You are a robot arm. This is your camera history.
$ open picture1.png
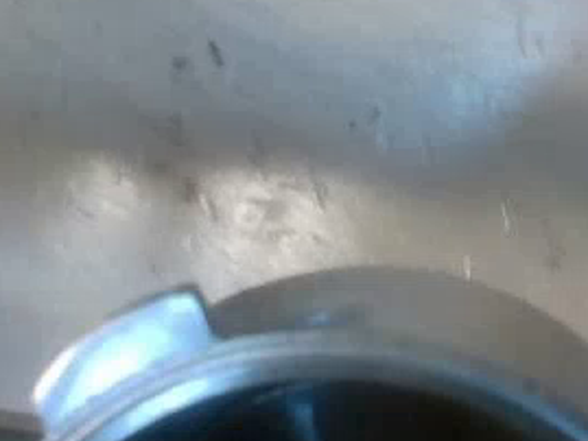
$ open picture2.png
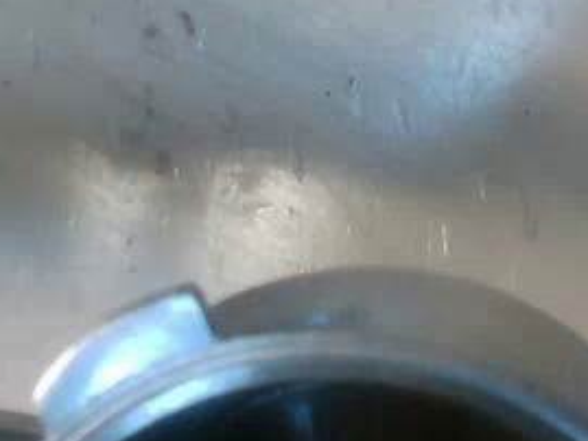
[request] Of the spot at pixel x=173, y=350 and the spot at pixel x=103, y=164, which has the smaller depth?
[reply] The spot at pixel x=173, y=350
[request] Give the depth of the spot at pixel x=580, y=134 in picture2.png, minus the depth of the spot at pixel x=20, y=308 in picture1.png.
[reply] -36 millimeters
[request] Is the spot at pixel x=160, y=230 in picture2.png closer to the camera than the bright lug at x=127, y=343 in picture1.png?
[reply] No
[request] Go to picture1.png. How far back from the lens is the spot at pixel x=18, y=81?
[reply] 259 millimeters
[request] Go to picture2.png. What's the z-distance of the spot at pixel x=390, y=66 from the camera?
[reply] 236 millimeters
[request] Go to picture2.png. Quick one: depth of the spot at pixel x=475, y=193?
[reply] 237 millimeters
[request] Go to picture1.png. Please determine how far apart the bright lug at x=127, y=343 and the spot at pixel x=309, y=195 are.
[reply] 148 millimeters
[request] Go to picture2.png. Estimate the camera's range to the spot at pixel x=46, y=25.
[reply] 251 millimeters
